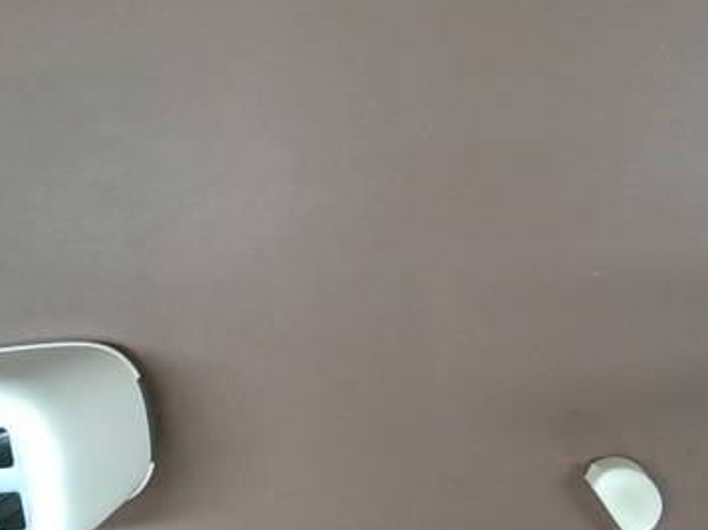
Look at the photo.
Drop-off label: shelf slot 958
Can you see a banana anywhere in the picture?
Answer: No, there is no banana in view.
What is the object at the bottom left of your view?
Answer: It is a white, smooth plastic-looking piece with a rounded corner and dark openings, possibly part of a gripper.
Please compute the straight-line distance between the point near (627,497) and pixel (546,270). (in centimeters)
Answer: 18.9 cm
How far away from the viewer does pixel (465,104) sit? (in centimeters)
Answer: 60.6 cm
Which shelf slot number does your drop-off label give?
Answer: The label gives shelf slot 958.
Are the camera and the point near (627,497) separated by more than 30 cm? (Y/N)
Answer: Y
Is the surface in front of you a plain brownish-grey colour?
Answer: Yes, the surface is a plain brownish-grey.
